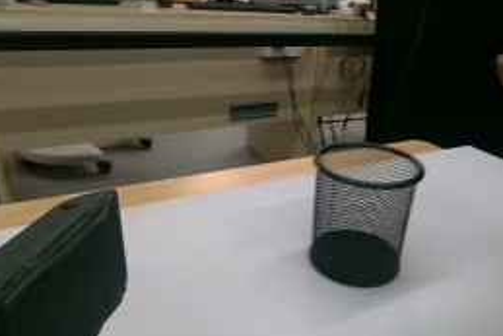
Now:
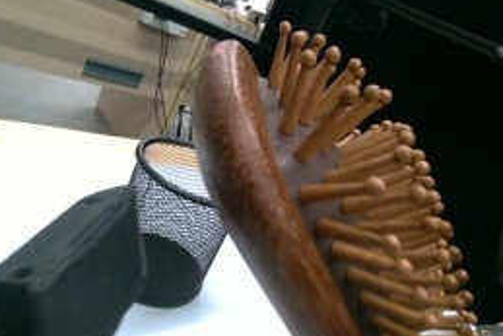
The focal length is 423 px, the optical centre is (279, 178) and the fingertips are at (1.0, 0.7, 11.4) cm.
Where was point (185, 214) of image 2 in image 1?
[369, 203]
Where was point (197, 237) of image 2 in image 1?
[385, 221]
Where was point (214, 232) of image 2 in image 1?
[398, 212]
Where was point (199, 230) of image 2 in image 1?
[386, 212]
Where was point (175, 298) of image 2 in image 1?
[379, 277]
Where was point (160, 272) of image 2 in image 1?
[355, 259]
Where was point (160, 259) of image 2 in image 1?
[352, 249]
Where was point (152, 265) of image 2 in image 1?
[347, 254]
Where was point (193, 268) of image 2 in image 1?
[387, 249]
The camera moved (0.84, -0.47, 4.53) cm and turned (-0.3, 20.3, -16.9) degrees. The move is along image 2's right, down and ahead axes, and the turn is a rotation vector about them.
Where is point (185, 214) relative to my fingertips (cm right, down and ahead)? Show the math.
In image 1: (369, 203)
Lens distortion: small
With the camera's turn undone = (369, 203) rotated by (0.3, -20.3, 16.9) degrees = (209, 203)
Disparity in x = 209 - 185 = 24 px
Pixels from centre = 209 - 279 = -70 px
Depth = (focal length * move right - pixels from centre * move ahead) / disparity = (423 * 0.84 - (-70) * 4.53) / 24 = (355.32 - (-317.1)) / 24 = 672.42 / 24 = 28.0 cm
Right of the camera = (x - centre x) * depth / focal length = (185 - 279) * 28.0 / 423 = -6.2 cm
Down from the camera = (y - centre y) * depth / focal length = (214 - 178) * 28.0 / 423 = 2.4 cm
From the fingertips = (right, down, depth) - fingertips = (-6.2, 2.4, 28.0) - (1.0, 0.7, 11.4) = (-7.2, 1.7, 16.6) cm
Between the fingers? no
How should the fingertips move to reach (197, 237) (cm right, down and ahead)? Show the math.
In image 1: (385, 221)
Lens distortion: small
With the camera's turn undone = (385, 221) rotated by (0.3, -20.3, 16.9) degrees = (219, 224)
Disparity in x = 219 - 197 = 22 px
Pixels from centre = 219 - 279 = -60 px
Depth = (focal length * move right - pixels from centre * move ahead) / disparity = (423 * 0.84 - (-60) * 4.53) / 22 = (355.32 - (-271.8)) / 22 = 627.12 / 22 = 28.5 cm
Right of the camera = (x - centre x) * depth / focal length = (197 - 279) * 28.5 / 423 = -5.5 cm
Down from the camera = (y - centre y) * depth / focal length = (237 - 178) * 28.5 / 423 = 4.0 cm
From the fingertips = (right, down, depth) - fingertips = (-5.5, 4.0, 28.5) - (1.0, 0.7, 11.4) = (-6.5, 3.3, 17.1) cm
Between the fingers? no
